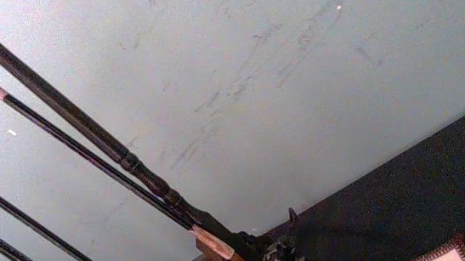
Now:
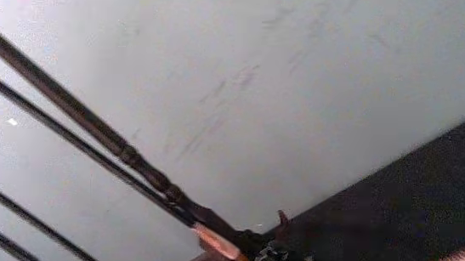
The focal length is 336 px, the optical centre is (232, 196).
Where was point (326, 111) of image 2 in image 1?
[315, 119]
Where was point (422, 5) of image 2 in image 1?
[400, 21]
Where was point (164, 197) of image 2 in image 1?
[163, 202]
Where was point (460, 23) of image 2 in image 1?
[435, 37]
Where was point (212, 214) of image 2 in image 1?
[209, 217]
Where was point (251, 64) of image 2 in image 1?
[243, 75]
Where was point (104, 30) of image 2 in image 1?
[102, 44]
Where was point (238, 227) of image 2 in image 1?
[233, 229]
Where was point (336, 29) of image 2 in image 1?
[322, 42]
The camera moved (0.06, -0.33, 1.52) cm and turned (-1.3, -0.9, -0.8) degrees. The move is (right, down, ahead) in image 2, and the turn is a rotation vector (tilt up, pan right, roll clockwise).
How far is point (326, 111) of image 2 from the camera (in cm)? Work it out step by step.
Match in image 1: (315, 119)
Lens distortion: small
With the camera's turn undone = (315, 119) rotated by (1.3, 0.9, 0.8) degrees = (322, 112)
Parallax in x = 322 - 326 = -4 px, too small to triangulate
Depth by eye: about 33.8 cm
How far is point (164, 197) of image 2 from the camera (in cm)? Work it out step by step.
Match in image 1: (163, 202)
Lens distortion: small
With the camera's turn undone = (163, 202) rotated by (1.3, 0.9, 0.8) degrees = (168, 193)
Parallax in x = 168 - 164 = 4 px, too small to triangulate
Depth by eye: about 23.5 cm
